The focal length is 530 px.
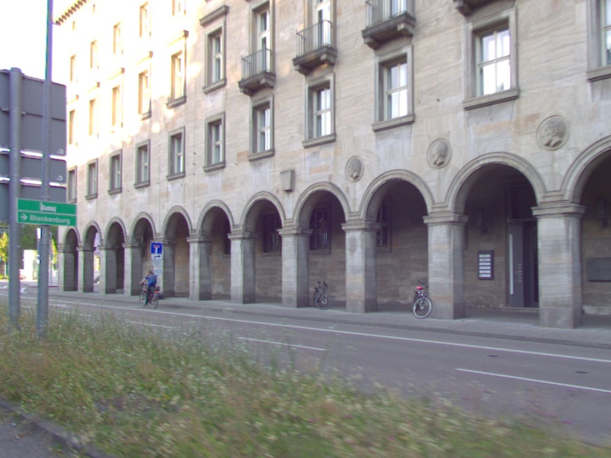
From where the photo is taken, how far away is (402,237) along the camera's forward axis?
21.8 m

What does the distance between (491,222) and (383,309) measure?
16.8 feet

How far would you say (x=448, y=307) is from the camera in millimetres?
16168

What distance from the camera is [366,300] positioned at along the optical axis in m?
18.7

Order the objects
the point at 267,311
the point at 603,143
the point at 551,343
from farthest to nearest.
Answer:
1. the point at 267,311
2. the point at 603,143
3. the point at 551,343

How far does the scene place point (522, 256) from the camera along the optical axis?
699 inches

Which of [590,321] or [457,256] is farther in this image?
[457,256]

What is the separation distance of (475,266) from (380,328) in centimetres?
585

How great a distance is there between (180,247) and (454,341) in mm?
25386

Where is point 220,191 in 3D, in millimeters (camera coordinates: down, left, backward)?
(-1710, 3970, -25517)

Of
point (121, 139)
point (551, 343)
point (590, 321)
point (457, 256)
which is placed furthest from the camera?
point (121, 139)

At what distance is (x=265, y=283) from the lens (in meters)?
28.3

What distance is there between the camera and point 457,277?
16183 millimetres

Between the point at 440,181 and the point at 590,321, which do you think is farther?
the point at 440,181

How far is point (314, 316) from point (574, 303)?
8576 mm

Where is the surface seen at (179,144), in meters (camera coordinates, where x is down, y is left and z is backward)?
(-4.42, 6.75, -29.48)

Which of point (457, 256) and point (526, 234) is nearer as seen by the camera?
point (457, 256)

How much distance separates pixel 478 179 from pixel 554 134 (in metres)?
2.94

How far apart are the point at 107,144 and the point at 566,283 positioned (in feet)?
98.5

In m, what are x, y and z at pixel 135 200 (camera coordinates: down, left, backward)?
(-1.59, 9.91, -32.02)

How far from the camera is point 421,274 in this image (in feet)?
69.0

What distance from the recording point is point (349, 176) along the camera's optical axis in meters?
19.4

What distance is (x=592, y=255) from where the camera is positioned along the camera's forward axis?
53.2 feet
